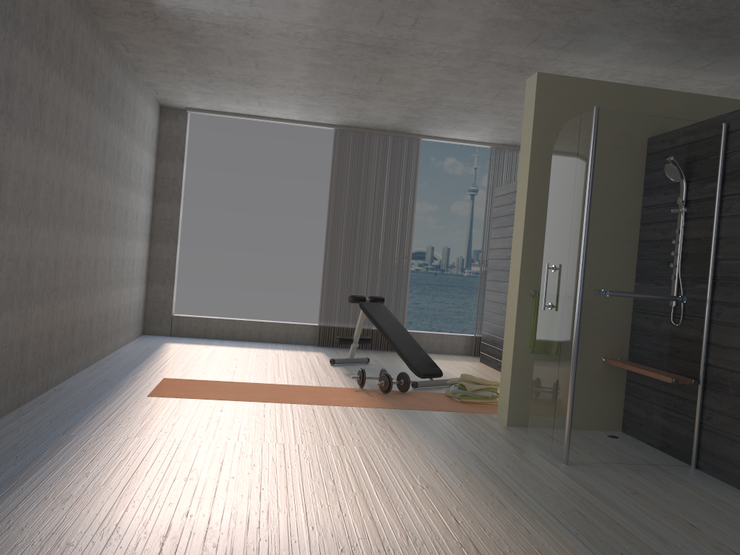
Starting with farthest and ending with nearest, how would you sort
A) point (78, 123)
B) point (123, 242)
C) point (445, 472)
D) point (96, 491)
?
point (123, 242) → point (78, 123) → point (445, 472) → point (96, 491)

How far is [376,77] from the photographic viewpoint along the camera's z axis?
19.1ft

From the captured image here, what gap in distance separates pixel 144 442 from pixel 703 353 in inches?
128

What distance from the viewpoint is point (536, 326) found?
14.7 ft

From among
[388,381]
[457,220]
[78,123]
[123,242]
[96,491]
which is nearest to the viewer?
[96,491]

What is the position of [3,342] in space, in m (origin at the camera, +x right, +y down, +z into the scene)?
(-2.08, 0.37, 3.63)

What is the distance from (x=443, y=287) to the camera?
38028 mm

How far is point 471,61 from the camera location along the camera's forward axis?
16.9 feet

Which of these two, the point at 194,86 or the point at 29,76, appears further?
the point at 194,86

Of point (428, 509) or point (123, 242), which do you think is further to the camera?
point (123, 242)

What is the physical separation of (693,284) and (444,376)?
10.3 feet

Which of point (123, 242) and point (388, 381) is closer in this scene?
point (388, 381)

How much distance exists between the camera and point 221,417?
4136mm

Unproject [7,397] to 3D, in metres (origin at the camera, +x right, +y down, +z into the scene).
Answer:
(-2.13, 0.70, 3.76)

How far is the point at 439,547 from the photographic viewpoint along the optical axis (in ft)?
8.03

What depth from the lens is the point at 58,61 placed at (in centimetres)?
416

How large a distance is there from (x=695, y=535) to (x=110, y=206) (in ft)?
16.7

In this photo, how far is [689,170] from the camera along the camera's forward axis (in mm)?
3780

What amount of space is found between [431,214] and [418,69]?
33.1 meters

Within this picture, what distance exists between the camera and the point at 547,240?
4.18 m

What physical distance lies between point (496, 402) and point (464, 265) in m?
32.7

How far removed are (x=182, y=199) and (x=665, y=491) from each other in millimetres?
6317

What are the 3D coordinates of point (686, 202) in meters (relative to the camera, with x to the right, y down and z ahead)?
(1.87, -0.44, 3.79)
